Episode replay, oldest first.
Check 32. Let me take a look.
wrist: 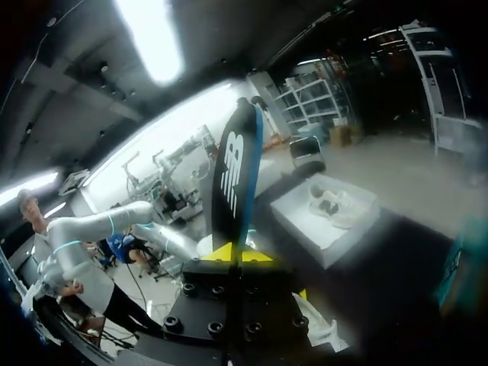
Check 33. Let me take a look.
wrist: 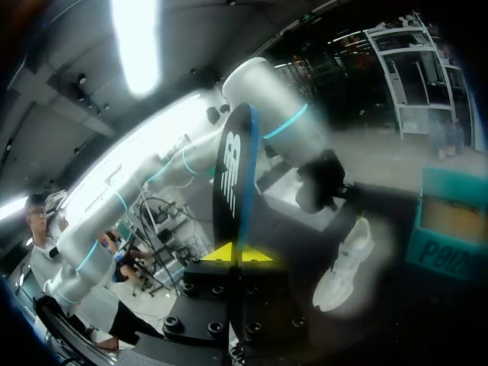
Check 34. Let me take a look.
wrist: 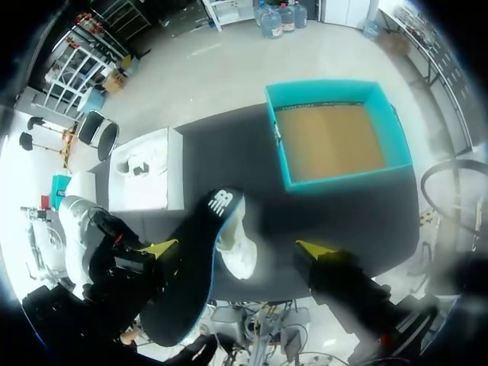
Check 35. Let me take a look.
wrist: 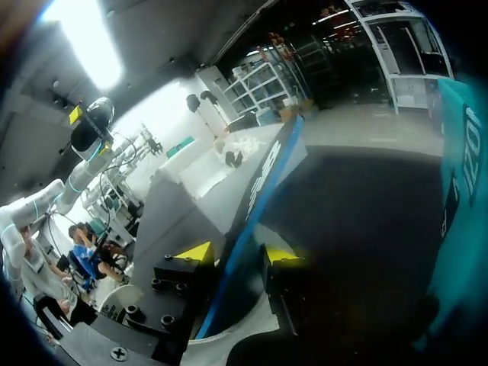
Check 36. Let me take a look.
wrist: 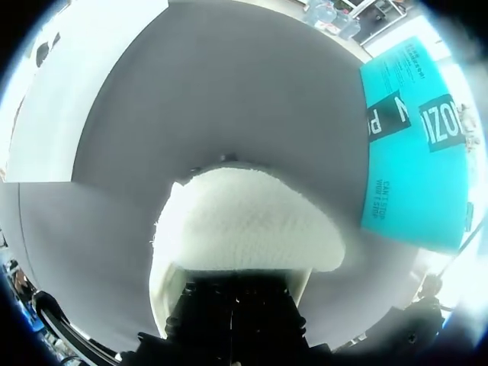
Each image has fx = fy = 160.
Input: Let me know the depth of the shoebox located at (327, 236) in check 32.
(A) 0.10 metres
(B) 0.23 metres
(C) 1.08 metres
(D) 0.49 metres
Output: (D)
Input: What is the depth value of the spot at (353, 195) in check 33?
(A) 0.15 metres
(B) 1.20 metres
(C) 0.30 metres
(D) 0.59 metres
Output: (D)
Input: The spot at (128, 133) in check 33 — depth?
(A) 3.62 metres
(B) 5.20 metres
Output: (A)
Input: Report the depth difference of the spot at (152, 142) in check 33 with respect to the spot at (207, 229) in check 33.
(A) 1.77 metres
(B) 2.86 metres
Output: (B)
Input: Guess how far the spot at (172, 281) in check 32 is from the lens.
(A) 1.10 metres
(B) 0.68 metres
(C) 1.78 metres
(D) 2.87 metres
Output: (C)
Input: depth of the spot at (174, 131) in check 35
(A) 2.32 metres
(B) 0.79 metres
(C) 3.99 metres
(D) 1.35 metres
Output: (C)
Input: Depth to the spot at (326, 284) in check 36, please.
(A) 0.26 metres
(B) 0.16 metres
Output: (B)
